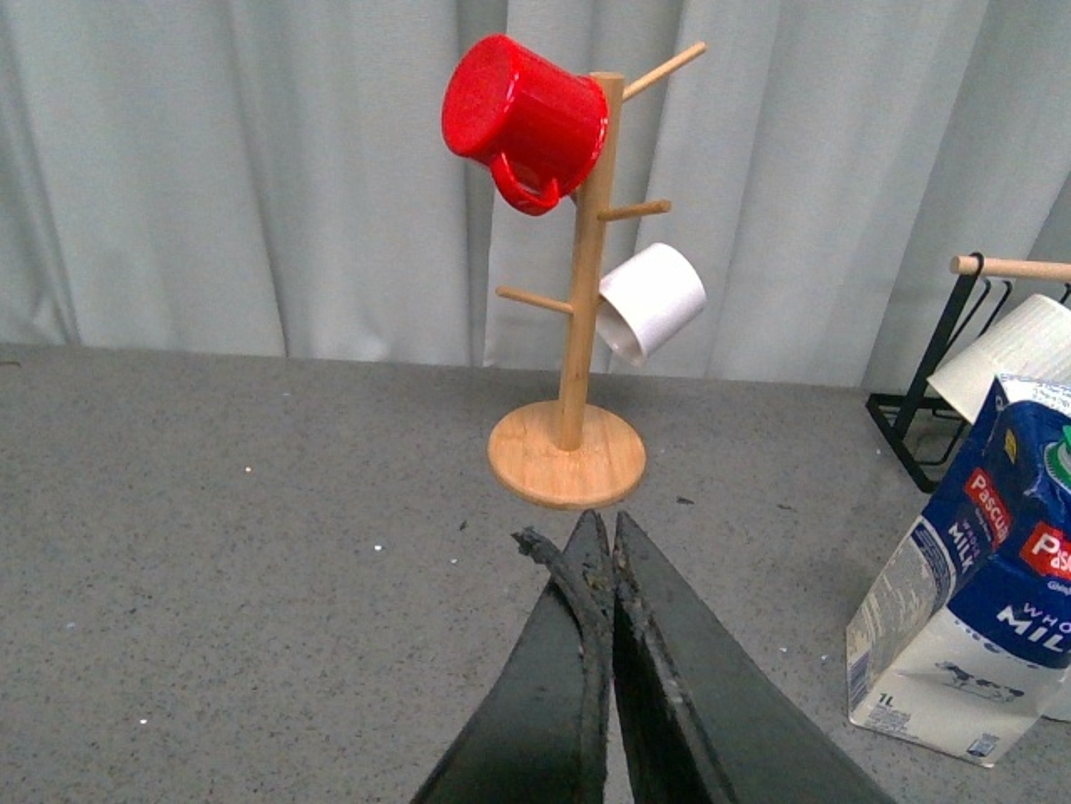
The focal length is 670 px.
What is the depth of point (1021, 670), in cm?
29.8
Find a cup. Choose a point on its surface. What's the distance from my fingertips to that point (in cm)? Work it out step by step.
Where the fingertips would meet: pixel (601, 534), depth ≈ 10.2 cm
Cup: pixel (529, 118), depth ≈ 35.1 cm
Forward = object depth - fingertip depth = 35.1 - 10.2 = 24.9 cm
Right of the fingertips ≈ -1.3 cm
Down from the fingertips ≈ -17.3 cm
Distance = sqrt(forward^2 + right^2 + down^2) = sqrt(24.9^2 + (-1.3)^2 + (-17.3)^2) = 30.3 cm
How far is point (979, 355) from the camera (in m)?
0.50
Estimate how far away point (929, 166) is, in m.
0.57
